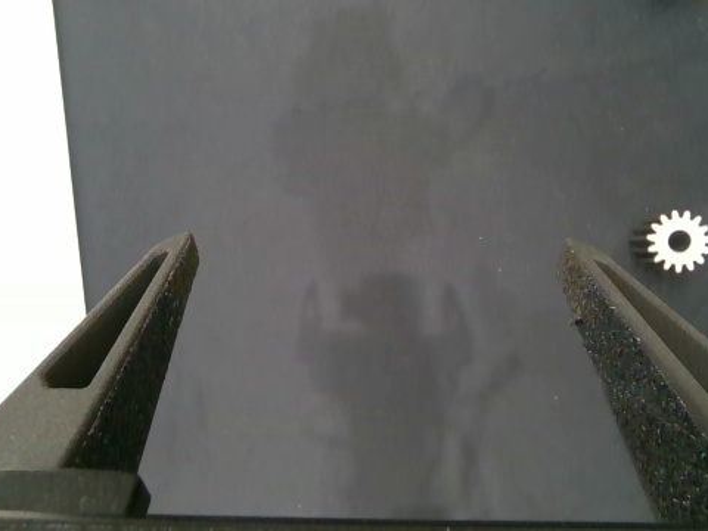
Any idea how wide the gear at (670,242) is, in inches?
about 1.7 inches
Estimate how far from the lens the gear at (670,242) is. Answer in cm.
about 33.3 centimeters
